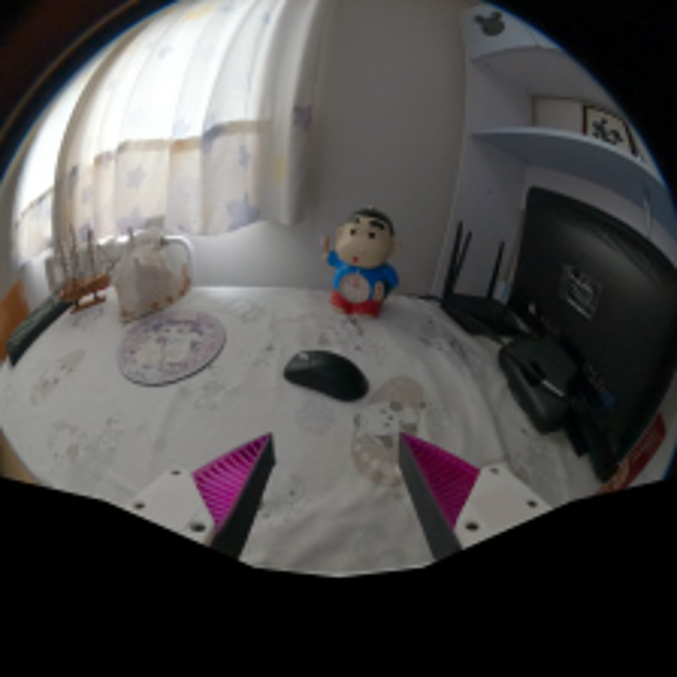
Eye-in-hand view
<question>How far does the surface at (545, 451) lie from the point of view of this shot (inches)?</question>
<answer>12 in.</answer>
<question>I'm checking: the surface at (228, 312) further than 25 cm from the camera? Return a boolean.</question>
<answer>True</answer>
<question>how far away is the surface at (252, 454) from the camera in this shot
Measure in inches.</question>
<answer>5 in.</answer>
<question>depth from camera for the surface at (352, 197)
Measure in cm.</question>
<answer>73 cm.</answer>
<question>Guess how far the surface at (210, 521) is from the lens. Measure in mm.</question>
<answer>65 mm.</answer>
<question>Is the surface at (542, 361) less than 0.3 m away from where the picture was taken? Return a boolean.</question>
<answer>False</answer>
